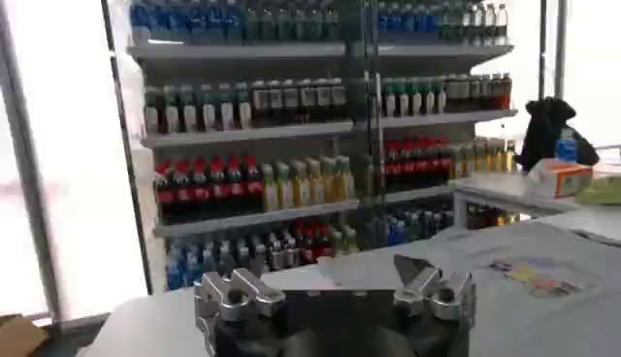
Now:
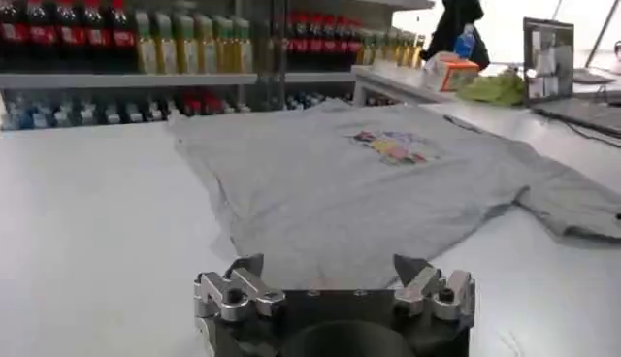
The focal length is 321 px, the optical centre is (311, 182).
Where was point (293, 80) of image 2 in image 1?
[392, 199]
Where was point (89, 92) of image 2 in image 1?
[224, 230]
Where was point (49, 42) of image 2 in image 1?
[206, 198]
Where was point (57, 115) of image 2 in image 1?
[204, 252]
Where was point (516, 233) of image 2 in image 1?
out of view
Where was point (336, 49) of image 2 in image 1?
[428, 168]
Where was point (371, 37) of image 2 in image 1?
[459, 151]
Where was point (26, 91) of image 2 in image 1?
[181, 234]
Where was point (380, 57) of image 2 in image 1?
[473, 168]
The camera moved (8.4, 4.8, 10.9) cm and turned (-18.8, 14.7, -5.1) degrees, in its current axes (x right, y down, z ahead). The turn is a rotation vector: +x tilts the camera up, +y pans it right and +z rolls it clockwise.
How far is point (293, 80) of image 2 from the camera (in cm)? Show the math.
In image 1: (392, 199)
Lens distortion: small
Without the rotation = (392, 199) rotated by (18.8, -14.7, 5.1) degrees = (312, 96)
Parallax in x = 312 - 293 = 19 px
Pixels from centre = 312 - 311 = 1 px
Depth = (focal length * move right - pixels from centre * move ahead) / parallax = (321 * 8.4 - 1 * 10.9) / 19 = (2696.4 - 10.9) / 19 = 2685.5 / 19 = 141.3 cm
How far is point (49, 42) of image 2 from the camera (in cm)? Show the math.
In image 1: (206, 198)
Lens distortion: small
Without the rotation = (206, 198) rotated by (18.8, -14.7, 5.1) degrees = (99, 69)
Parallax in x = 99 - 49 = 50 px
Pixels from centre = 99 - 311 = -212 px
Depth = (focal length * move right - pixels from centre * move ahead) / parallax = (321 * 8.4 - (-212) * 10.9) / 50 = (2696.4 - (-2310.8)) / 50 = 5007.2 / 50 = 100.1 cm
